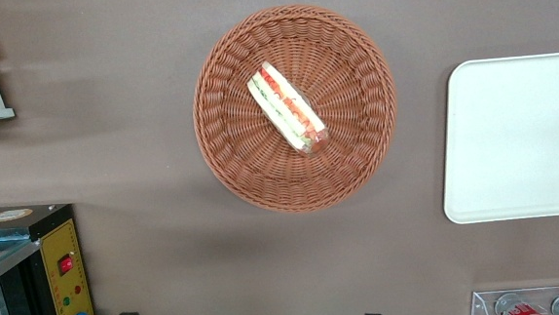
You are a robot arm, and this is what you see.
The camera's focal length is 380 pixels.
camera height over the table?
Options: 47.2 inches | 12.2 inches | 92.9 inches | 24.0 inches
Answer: 24.0 inches
